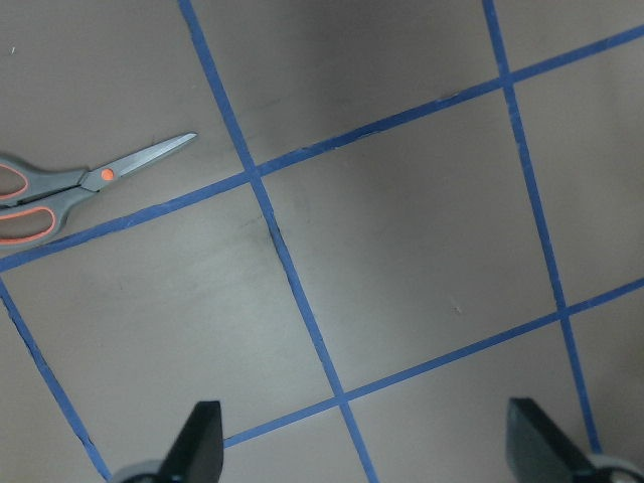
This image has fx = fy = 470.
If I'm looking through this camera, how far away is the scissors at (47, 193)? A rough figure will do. I'd say 39 cm.
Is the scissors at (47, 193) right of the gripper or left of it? Left for the scissors at (47, 193).
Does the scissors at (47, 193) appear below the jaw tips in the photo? No.
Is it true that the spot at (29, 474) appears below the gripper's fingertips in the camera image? Yes.
